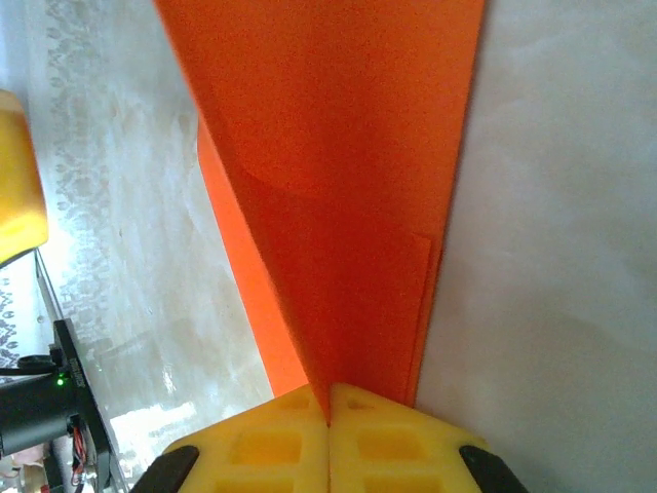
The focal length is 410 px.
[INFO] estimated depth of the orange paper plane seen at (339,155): 0.086 m
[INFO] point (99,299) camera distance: 0.303 m
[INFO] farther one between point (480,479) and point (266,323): Point (266,323)
